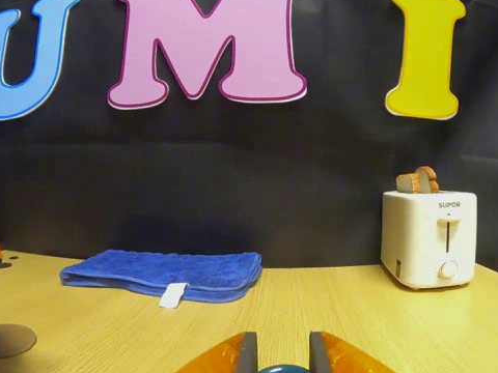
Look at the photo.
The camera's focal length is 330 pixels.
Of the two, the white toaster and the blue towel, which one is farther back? The blue towel is farther.
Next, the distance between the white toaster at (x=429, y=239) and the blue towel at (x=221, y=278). I get 33.6 cm.
